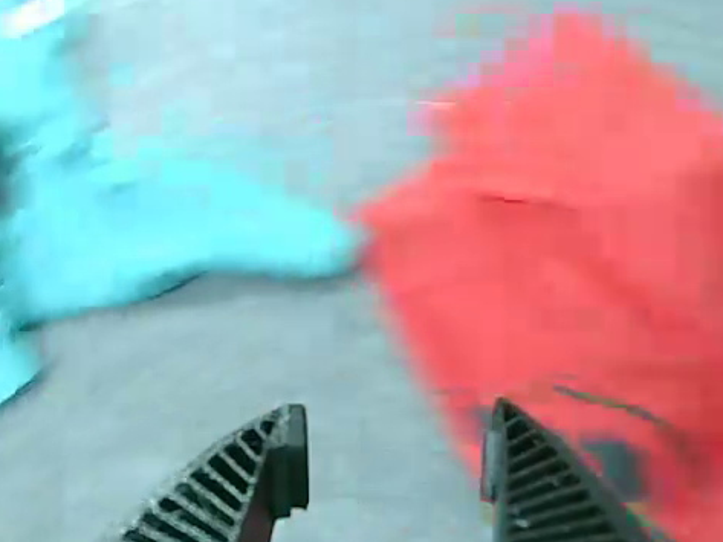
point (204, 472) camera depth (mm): 104
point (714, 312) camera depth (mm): 297
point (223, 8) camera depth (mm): 365
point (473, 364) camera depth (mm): 295
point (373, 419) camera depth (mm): 289
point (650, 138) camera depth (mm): 324
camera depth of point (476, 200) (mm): 318
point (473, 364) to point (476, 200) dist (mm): 75
